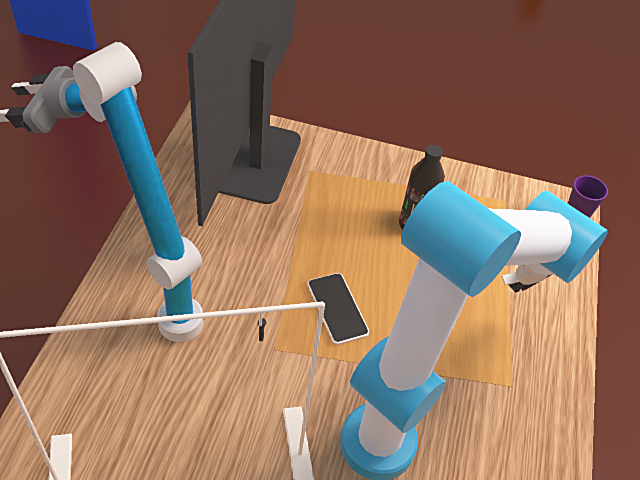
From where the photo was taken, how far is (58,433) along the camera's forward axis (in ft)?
3.825

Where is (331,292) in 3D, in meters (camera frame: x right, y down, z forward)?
(0.021, 0.095, 1.370)

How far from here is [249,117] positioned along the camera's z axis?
57.28 inches

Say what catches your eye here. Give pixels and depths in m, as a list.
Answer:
- monitor [239,102]: 1.349 m
- phone [338,309]: 1.347 m

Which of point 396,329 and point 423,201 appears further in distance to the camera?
point 396,329

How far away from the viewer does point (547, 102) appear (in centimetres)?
326.8

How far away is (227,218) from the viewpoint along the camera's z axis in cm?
147.4

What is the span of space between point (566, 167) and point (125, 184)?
67.49 inches

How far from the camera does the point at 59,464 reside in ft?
3.684

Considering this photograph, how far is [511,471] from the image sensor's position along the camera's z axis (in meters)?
1.188

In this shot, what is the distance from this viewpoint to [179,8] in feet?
11.426

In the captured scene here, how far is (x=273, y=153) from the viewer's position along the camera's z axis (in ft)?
5.202

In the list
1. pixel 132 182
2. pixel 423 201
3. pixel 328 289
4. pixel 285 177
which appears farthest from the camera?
pixel 285 177

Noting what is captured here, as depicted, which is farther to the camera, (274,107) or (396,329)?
(274,107)

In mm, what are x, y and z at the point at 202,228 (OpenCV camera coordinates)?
(-226, -22, 1452)

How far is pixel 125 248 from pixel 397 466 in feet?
2.090

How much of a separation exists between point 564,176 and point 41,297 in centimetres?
198.6

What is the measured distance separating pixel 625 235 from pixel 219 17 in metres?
2.147
